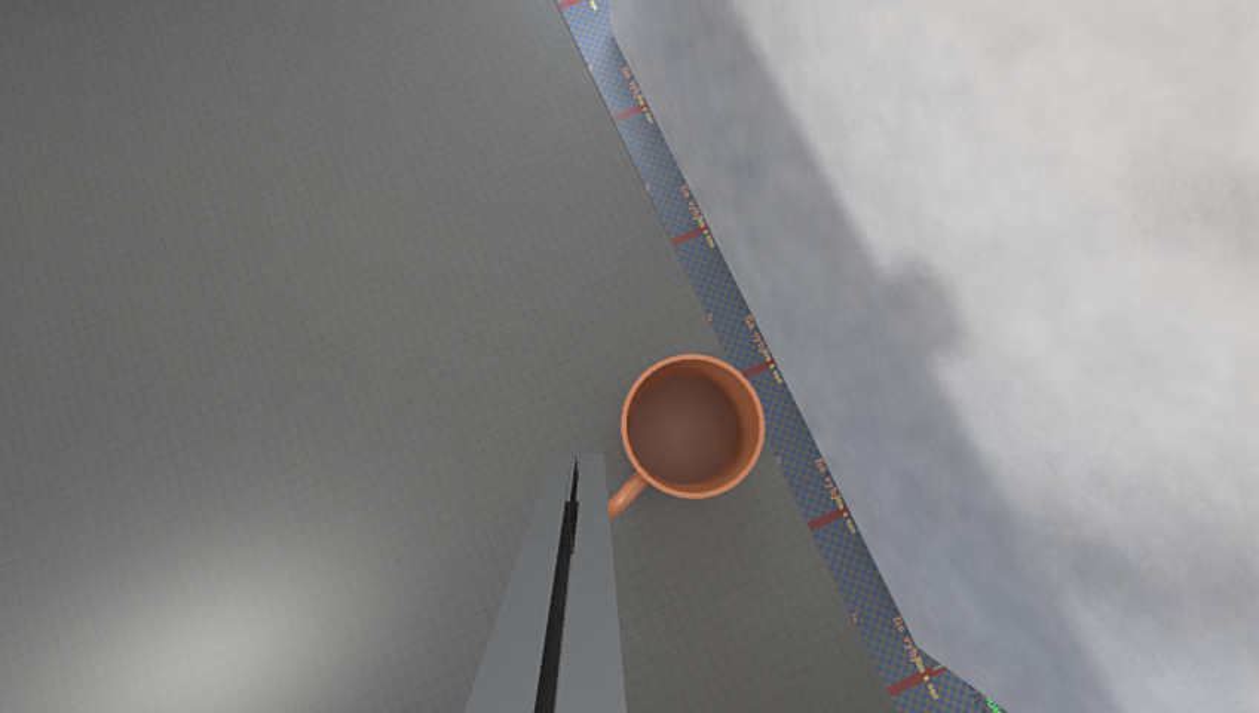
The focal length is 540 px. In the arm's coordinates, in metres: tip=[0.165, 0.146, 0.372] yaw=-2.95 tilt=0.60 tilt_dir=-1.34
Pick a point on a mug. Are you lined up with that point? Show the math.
Mug: pixel (689, 430)
Where the gripper would land if lowered vertically: (629, 456)
Gap right in the picture ≈ 0.046 m
Gap up in the picture ≈ 0.019 m
Picture right, in the arm's axes = (cos(yaw), sin(yaw)) = (cos(-2.95), sin(-2.95)) = (-0.982, -0.190)
Picture up, in the arm's axes = (-sin(yaw), cos(yaw)) = (0.190, -0.982)
Move = gap right * picture right + gap up * picture up = 0.046 * (-0.982, -0.190) + 0.019 * (0.190, -0.982) = (-0.042, -0.027) m
Goal = tip + move = (0.165, 0.146) + (-0.042, -0.027) = (0.123, 0.119) m
Length of the move = sqrt((-0.042)^2 + (-0.027)^2) = 0.050 m
Lined up (within 0.02 m)? 0.050 >= 0.02, so no
